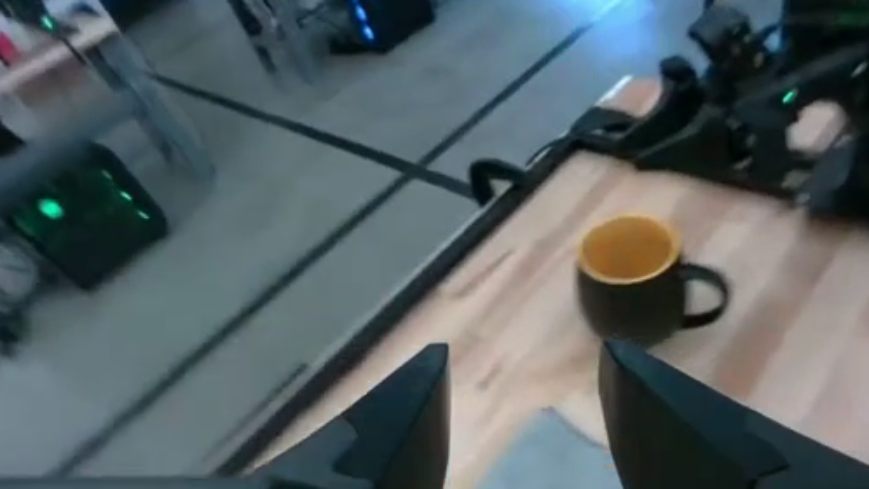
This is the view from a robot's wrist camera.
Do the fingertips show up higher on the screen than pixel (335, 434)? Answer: yes
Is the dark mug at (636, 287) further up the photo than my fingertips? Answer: yes
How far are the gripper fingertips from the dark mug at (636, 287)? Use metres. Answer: approx. 0.397 m
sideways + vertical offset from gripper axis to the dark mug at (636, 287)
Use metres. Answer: right by 0.131 m and down by 0.126 m
